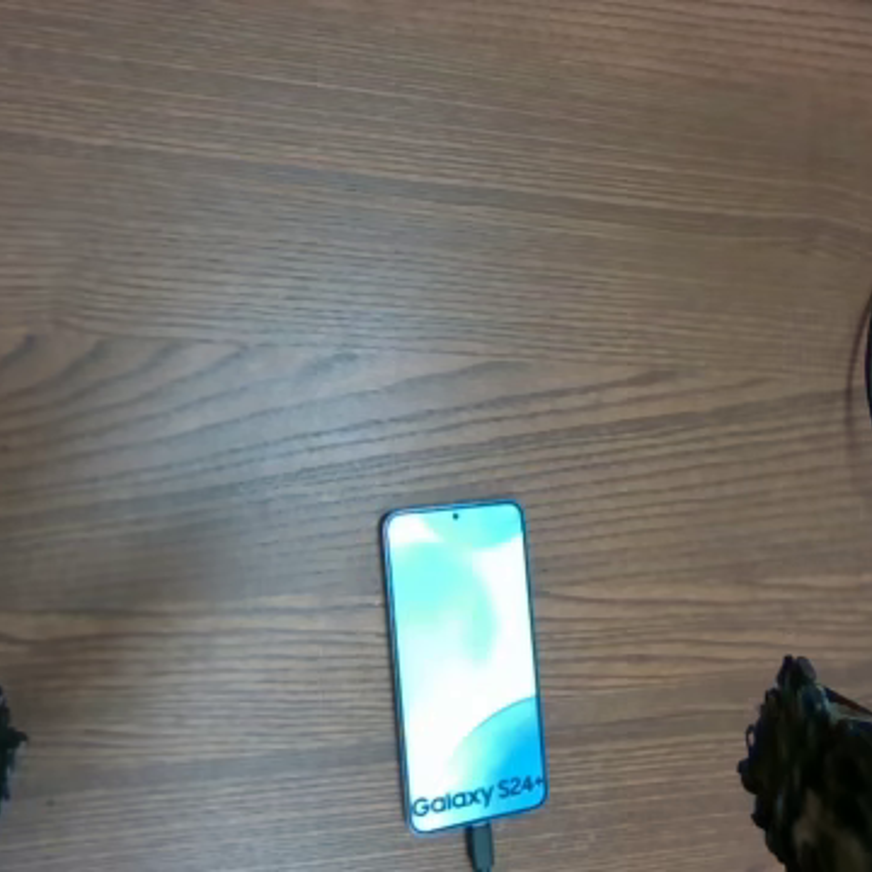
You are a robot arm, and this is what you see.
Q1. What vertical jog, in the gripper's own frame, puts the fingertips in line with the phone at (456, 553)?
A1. Move 154 millimetres down.

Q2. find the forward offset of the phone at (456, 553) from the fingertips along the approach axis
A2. Close to 259 millimetres.

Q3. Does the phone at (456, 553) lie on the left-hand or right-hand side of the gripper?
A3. My answer: right.

